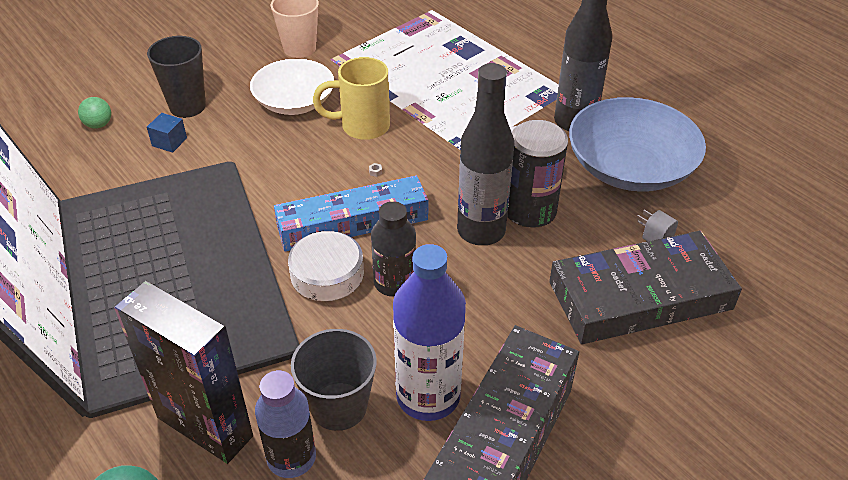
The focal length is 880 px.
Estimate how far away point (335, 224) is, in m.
1.04
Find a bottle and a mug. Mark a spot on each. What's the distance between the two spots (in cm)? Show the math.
Bottle: at (285, 426), depth ~ 77.9 cm
Mug: at (360, 101), depth ~ 114.9 cm
Difference in the image plane ~ 35.0 cm
Depth difference = 114.9 - 77.9 = 37.0 cm
Distance = sqrt(difference in the image plane**2 + depth difference**2) = sqrt(35.0**2 + 37.0**2) = 50.9 cm
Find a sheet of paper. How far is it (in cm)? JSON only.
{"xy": [449, 74], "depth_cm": 130.1}
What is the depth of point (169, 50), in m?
1.21
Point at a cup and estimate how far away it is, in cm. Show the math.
Location: (335, 374)
Edge pixels: (318, 332), (360, 419)
Apparent size = sqrt((360 - 318)**2 + (419 - 332)**2) = 97 px
Real size ~ 9.6 cm
Depth = focal length * real size / apparent size = 880 * 9.6 / 97 = 87.1 cm
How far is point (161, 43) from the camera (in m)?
1.20
